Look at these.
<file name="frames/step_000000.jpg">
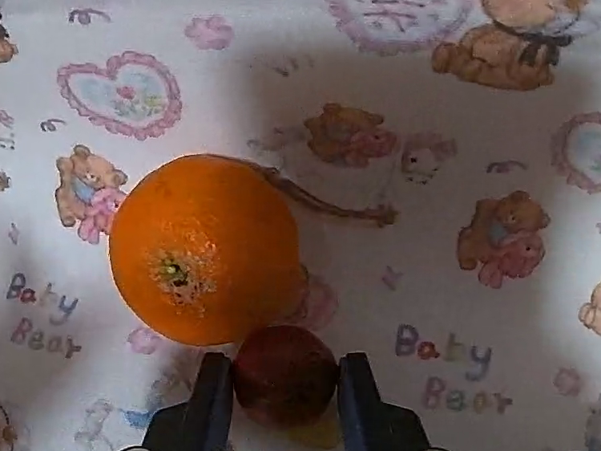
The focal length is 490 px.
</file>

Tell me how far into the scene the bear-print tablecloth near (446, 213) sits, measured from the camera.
5.5 in
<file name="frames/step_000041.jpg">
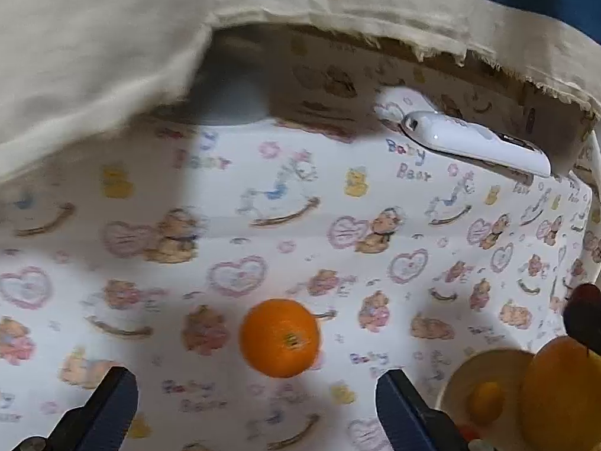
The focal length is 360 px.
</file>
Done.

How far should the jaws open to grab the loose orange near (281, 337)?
2.0 in
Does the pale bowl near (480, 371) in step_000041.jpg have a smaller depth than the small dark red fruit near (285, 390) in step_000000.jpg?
No
